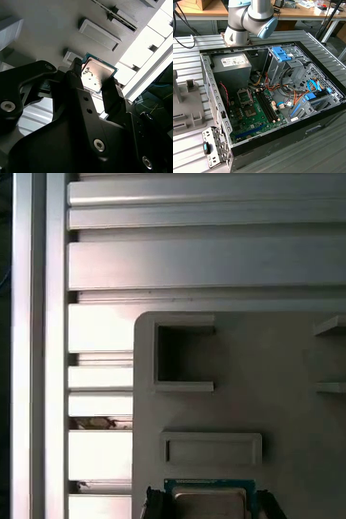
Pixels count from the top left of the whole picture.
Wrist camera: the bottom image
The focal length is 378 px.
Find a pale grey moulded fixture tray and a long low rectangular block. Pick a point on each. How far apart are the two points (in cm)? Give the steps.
Pale grey moulded fixture tray: at (319, 453), depth ≈ 22.1 cm
Long low rectangular block: at (212, 449), depth ≈ 21.5 cm
Offset across the image ≈ 6.4 cm
Depth offset = 22.1 - 21.5 = 0.6 cm
Total distance = √(offset across the image² + depth offset²) = √(6.4² + 0.6²) = 6.4 cm
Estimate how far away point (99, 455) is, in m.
0.235
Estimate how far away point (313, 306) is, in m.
0.233
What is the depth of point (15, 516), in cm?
23.3
